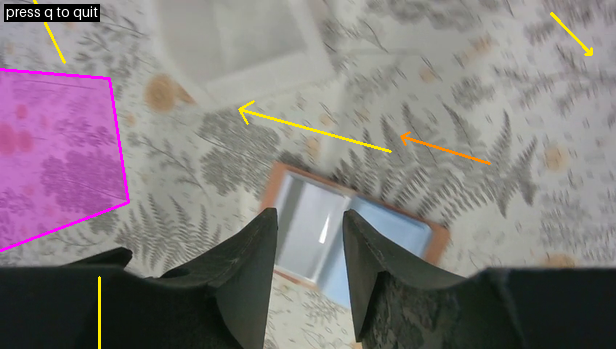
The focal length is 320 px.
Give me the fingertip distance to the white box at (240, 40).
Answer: Approx. 215 mm.
